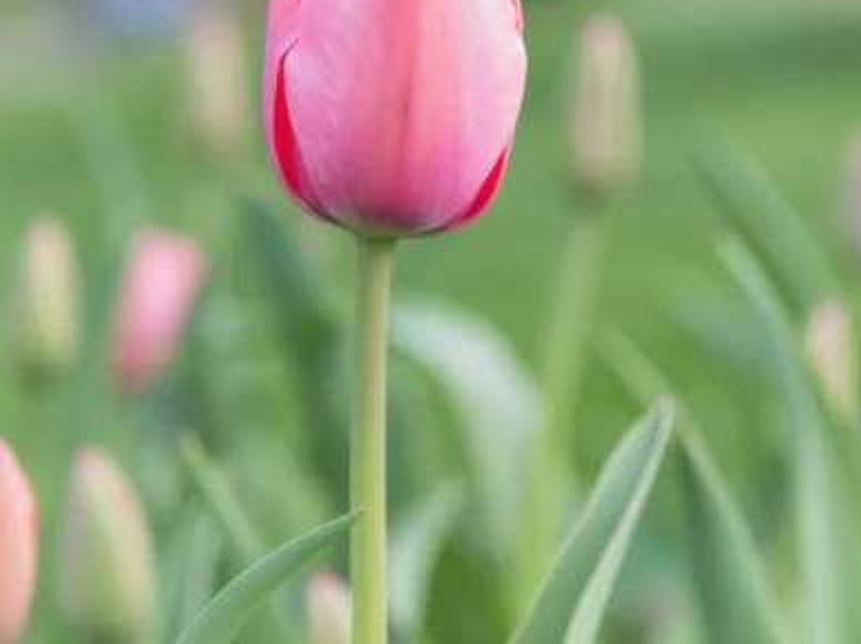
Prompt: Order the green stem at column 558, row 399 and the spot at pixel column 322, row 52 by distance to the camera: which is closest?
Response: the spot at pixel column 322, row 52

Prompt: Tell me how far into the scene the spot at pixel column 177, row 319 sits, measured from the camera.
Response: 101.4 cm

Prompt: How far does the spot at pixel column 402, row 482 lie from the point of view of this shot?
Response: 99.1 cm

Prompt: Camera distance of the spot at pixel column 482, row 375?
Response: 98.9 cm

